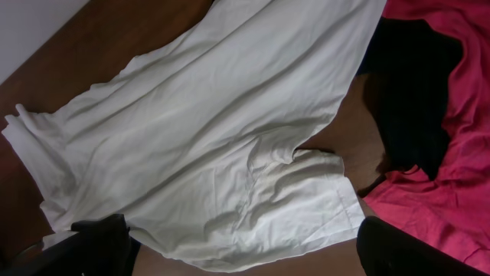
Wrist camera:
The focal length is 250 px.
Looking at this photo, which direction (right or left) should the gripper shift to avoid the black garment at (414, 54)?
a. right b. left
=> b. left
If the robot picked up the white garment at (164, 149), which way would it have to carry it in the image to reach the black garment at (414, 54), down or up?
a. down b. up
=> b. up
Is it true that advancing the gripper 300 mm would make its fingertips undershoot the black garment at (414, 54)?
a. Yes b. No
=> b. No
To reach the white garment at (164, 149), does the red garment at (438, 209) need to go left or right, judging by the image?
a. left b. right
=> a. left
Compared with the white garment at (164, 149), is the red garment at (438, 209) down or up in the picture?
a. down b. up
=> a. down
